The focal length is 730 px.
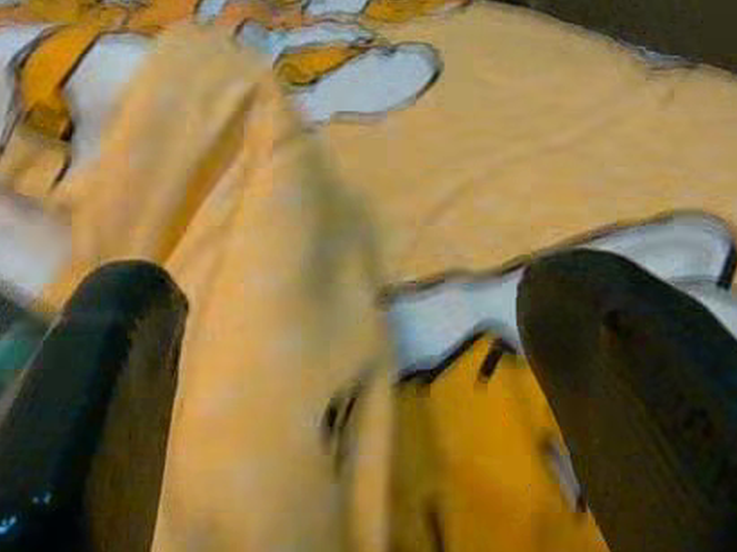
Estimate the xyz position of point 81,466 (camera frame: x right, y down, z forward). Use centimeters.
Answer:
(-2.5, 1.6, 6.1)

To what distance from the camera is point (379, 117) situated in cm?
51.3

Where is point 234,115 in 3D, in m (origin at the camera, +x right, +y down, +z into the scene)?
(-0.060, -0.071, 0.318)

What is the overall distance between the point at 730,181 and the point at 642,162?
0.046 meters

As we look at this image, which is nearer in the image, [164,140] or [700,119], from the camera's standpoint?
[164,140]

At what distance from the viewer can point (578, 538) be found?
29.4 cm

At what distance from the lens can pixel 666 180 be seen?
41.9cm

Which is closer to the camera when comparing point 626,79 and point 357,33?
point 626,79

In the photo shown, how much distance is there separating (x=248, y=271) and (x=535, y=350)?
0.586 feet

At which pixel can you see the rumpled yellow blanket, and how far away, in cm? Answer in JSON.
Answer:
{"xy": [587, 165], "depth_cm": 43.8}

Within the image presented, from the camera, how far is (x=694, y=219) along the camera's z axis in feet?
1.276

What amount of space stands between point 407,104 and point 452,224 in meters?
0.160

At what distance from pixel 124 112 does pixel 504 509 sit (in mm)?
226

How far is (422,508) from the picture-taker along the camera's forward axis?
27.6cm

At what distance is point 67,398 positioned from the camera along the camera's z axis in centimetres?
6.6

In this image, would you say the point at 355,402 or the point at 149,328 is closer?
the point at 149,328

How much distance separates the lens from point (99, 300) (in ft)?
0.286

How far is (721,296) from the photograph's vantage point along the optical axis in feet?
1.150
